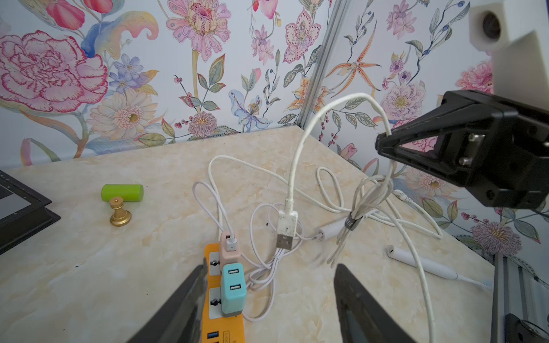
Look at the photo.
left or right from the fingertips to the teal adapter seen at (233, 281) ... left
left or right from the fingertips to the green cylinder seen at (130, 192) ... left
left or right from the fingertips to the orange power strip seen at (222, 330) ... left
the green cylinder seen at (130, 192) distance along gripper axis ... 23.0cm
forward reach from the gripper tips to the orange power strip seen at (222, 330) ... 5.8cm
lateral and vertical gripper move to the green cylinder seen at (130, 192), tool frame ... left by 25.7cm / down by 10.8cm
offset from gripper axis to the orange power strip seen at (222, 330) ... left by 5.9cm / down by 17.5cm
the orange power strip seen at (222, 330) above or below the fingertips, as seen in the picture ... below
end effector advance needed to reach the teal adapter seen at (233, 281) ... 8.3cm
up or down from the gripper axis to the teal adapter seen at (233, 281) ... down
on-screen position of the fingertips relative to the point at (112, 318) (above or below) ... above
